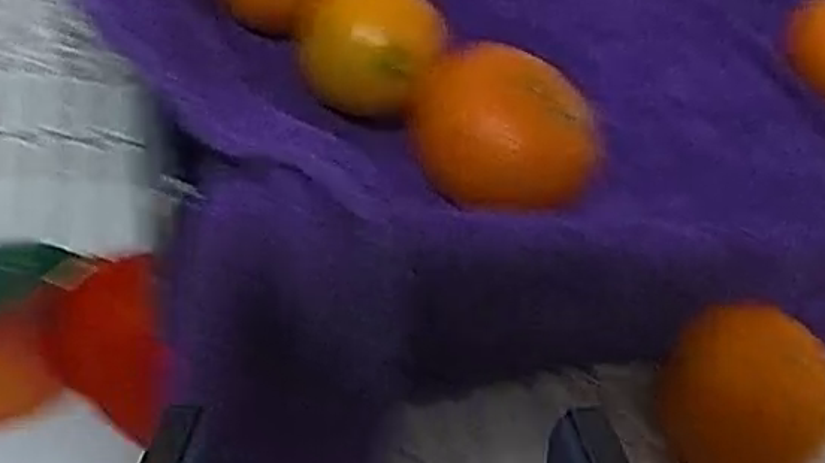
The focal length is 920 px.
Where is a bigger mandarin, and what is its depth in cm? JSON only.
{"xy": [502, 127], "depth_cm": 19.1}
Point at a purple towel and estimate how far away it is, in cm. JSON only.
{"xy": [328, 290], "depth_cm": 13.0}
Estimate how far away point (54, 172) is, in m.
0.184
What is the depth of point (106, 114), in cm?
20.1
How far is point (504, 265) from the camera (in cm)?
15.8
